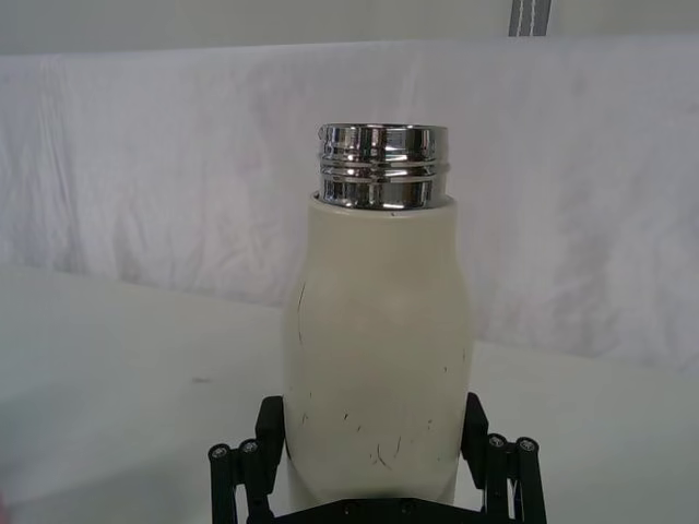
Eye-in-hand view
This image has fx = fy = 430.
Operator: So how far away from us is the surface at (583, 454) in this picture? Roughly is fine.
Robot: Seen from the camera, the surface at (583, 454) lies at a depth of 31 centimetres.
Operator: Range to the surface at (646, 465)? Roughly is fine.
Robot: The z-distance from the camera to the surface at (646, 465) is 30 centimetres.
Operator: Range to the surface at (544, 399)? Roughly is fine.
Robot: The surface at (544, 399) has a depth from the camera of 37 centimetres.
Operator: Who's farther from the camera here, the surface at (228, 287) or the surface at (326, 227)?
Robot: Comparing how far the surface at (228, 287) and the surface at (326, 227) are from the camera, the farther is the surface at (228, 287).
Operator: The surface at (469, 221) and the surface at (275, 251): distance? Roughly is fine.
Robot: The distance from the surface at (469, 221) to the surface at (275, 251) is 26 centimetres.
